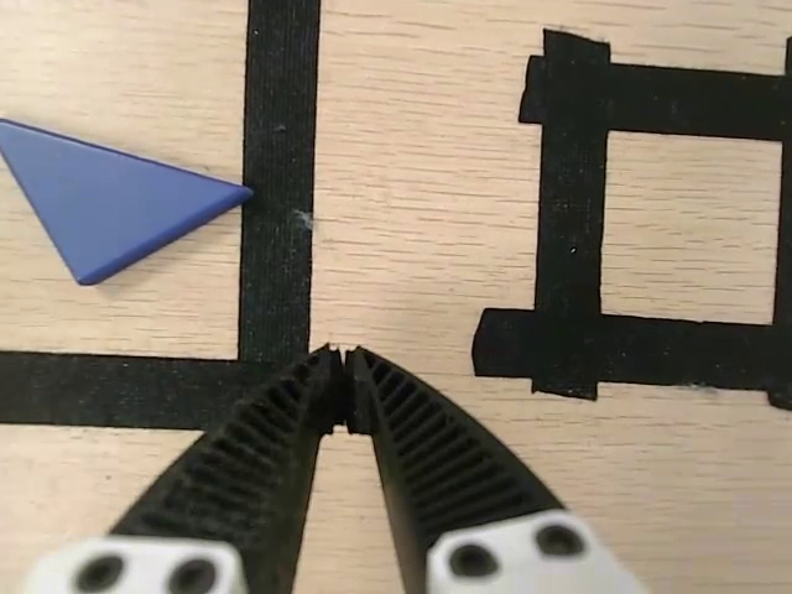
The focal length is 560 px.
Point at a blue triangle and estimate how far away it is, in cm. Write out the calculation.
Pixel: (113, 203)
Opposite edges: (90, 284), (127, 153)
Span in the image = √((127 - 90)² + (284 - 153)²) = 136 px
Real span ≈ 3.3 cm
Depth = focal length × real span / span in the image = 560 × 3.3 / 136 = 13.6 cm
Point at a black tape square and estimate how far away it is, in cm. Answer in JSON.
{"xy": [280, 149], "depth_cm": 14.8}
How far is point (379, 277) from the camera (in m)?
0.15
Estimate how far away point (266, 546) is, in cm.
8.0
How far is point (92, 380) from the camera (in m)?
0.14
